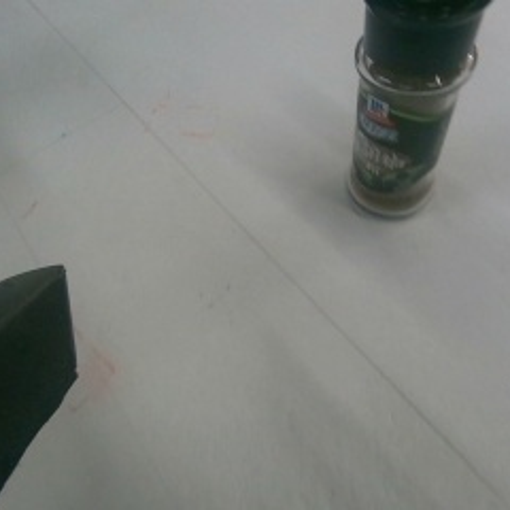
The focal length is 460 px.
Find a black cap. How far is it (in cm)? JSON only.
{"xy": [419, 30], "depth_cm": 14.3}
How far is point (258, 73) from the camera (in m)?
0.291
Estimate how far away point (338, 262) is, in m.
0.213
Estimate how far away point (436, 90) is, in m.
0.160
